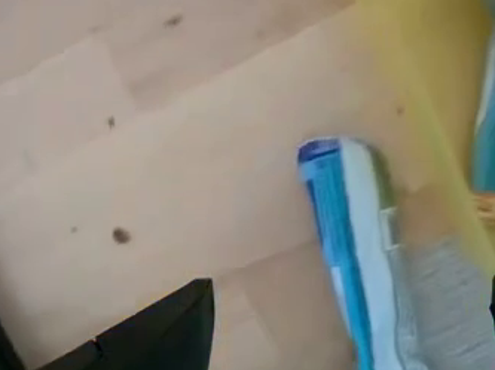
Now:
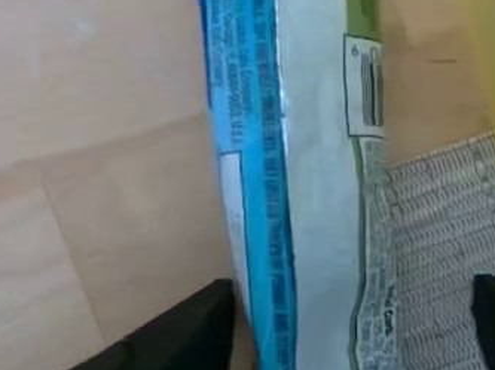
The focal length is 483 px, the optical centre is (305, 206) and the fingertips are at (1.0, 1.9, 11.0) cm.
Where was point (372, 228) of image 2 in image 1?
[400, 288]
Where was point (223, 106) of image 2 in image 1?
[328, 246]
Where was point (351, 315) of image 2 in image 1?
[394, 330]
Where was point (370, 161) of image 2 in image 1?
[395, 260]
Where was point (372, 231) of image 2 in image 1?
[401, 289]
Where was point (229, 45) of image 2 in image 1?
[328, 218]
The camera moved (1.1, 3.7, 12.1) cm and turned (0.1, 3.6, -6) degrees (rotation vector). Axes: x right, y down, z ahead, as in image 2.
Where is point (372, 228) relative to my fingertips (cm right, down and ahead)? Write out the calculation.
Same point in image 1: (400, 288)
Lens distortion: small
Corrected for the turn = (400, 288) rotated by (-0.1, -3.6, 6) degrees = (360, 296)
Parallax in y = 296 - 228 = 68 px
Pixels from centre = 296 - 206 = 90 px
Depth = (focal length · move down - pixels from centre · move ahead) / parallax = (483 · 3.7 - 90 · 12.1) / 68 = (1787.1 - 1089) / 68 = 698.1 / 68 = 10.3 cm
Right of the camera = (x - centre x) · depth / focal length = (372 - 305) · 10.3 / 483 = 1.4 cm
Down from the camera = (y - centre y) · depth / focal length = (228 - 206) · 10.3 / 483 = 0.5 cm
From the fingertips = (right, down, depth) - fingertips = (1.4, 0.5, 10.3) - (1.0, 1.9, 11.0) = (0.4, -1.4, -0.7) cm
Between the fingers? maybe
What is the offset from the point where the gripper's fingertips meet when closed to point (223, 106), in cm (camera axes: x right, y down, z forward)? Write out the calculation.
Same point in image 1: (328, 246)
Lens distortion: small
Corrected for the turn = (328, 246) rotated by (-0.1, -3.6, 6) degrees = (293, 247)
Parallax in y = 247 - 106 = 141 px
Pixels from centre = 247 - 206 = 41 px
Depth = (focal length · move down - pixels from centre · move ahead) / parallax = (483 · 3.7 - 41 · 12.1) / 141 = (1787.1 - 496.1) / 141 = 1291 / 141 = 9.2 cm
Right of the camera = (x - centre x) · depth / focal length = (223 - 305) · 9.2 / 483 = -1.6 cm
Down from the camera = (y - centre y) · depth / focal length = (106 - 206) · 9.2 / 483 = -1.9 cm
From the fingertips = (right, down, depth) - fingertips = (-1.6, -1.9, 9.2) - (1.0, 1.9, 11.0) = (-2.6, -3.8, -1.8) cm
Between the fingers? no
